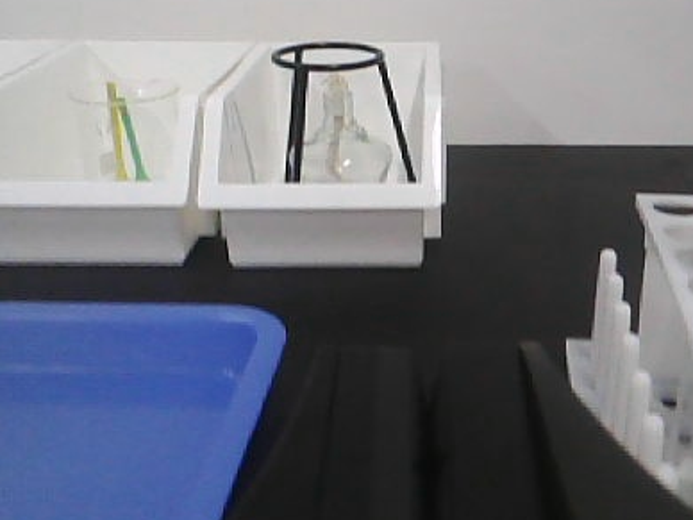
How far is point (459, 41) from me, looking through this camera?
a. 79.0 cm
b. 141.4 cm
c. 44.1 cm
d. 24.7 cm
a

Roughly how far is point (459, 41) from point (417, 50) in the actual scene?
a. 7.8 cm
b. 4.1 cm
a

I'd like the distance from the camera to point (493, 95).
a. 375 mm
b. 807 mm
b

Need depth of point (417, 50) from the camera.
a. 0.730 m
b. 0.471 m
a

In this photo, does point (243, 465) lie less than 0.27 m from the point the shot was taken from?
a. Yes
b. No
b

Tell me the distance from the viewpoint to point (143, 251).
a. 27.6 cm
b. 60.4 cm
b

